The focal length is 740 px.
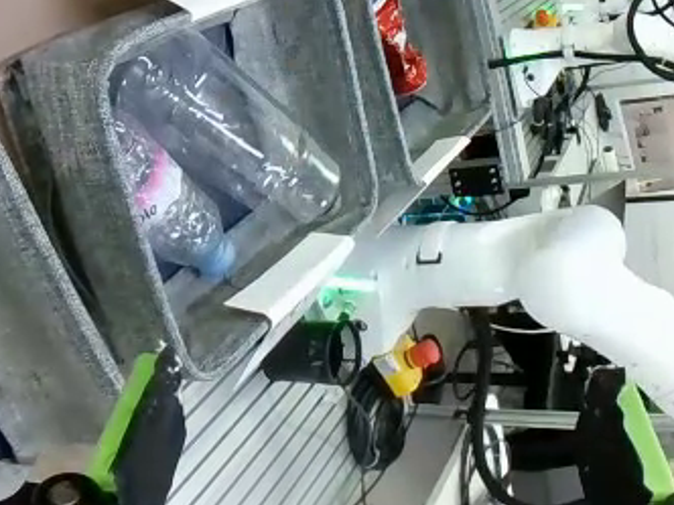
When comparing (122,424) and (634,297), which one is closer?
(122,424)

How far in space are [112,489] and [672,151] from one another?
260.3 cm

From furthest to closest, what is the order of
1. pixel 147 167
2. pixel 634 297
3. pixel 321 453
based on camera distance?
pixel 321 453
pixel 634 297
pixel 147 167

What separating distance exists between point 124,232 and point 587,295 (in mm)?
553

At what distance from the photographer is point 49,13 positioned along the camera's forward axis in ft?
1.483

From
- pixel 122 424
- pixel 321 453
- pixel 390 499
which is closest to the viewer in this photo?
pixel 122 424

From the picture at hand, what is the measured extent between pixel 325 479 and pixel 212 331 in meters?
0.584

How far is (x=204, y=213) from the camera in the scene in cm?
56.8

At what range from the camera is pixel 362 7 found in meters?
0.644

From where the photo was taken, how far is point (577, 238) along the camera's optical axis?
807mm

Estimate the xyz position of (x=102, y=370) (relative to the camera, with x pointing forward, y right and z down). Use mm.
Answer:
(359, -119, 61)

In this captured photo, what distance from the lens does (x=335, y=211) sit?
0.653 m

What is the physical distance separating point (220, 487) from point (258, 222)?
35.7cm

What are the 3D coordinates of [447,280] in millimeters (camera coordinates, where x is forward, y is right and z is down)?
(916, 138, 36)

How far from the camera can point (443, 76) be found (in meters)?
0.977

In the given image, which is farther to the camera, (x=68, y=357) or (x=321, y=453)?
(x=321, y=453)

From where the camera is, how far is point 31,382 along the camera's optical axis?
40.2cm

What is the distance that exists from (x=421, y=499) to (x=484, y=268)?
482mm

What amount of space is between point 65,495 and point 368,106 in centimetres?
60.0

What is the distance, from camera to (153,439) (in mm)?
124

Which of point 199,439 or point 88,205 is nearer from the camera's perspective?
point 88,205

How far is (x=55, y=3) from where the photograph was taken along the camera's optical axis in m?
0.456

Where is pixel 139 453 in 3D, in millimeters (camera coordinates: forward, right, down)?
(118, -33, 34)
